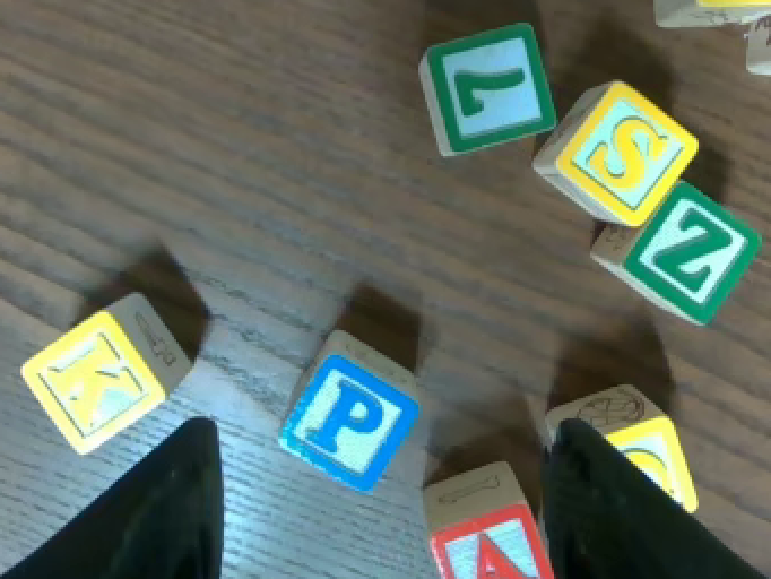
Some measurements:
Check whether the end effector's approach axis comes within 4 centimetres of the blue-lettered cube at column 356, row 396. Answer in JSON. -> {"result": false}
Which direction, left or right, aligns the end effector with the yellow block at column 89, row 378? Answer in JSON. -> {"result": "left"}
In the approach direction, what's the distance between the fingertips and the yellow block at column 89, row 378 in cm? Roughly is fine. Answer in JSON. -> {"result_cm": 9}
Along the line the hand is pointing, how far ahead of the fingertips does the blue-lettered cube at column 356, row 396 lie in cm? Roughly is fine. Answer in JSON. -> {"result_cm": 9}
